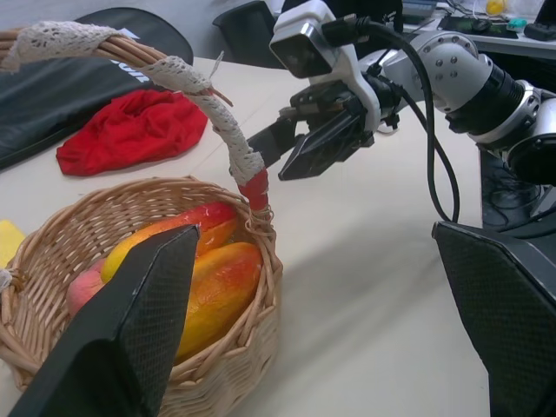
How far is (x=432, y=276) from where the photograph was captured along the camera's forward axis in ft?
1.149

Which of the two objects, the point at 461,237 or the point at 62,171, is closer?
the point at 461,237

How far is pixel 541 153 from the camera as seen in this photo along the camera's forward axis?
11.35 inches

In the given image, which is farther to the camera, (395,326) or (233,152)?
(395,326)

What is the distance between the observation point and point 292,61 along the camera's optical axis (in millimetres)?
243

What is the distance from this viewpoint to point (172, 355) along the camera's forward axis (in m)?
0.076

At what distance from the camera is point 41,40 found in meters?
0.153

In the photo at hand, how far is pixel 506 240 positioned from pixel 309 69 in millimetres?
203

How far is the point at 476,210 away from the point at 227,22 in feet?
2.763

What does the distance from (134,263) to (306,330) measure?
0.842 feet

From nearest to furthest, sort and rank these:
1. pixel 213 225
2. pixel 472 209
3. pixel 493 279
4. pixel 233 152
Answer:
pixel 493 279
pixel 233 152
pixel 213 225
pixel 472 209

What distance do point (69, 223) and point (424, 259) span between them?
34.2 cm

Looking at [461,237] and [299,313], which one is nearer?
[461,237]

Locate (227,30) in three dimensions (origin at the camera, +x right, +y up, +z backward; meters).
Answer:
(-0.141, 0.503, -0.959)

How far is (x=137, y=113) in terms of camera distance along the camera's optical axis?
0.577 m

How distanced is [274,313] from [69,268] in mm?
183

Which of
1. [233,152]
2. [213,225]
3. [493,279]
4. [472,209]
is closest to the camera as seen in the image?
[493,279]

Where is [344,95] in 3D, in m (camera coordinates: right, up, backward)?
(0.050, 0.085, -0.255)

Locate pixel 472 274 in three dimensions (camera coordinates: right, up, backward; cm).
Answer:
(4.7, -1.6, -8.3)

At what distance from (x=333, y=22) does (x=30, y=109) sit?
538 millimetres

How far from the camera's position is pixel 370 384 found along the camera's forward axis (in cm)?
27.0

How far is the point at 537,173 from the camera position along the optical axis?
30.2 cm

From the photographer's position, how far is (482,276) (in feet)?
0.256
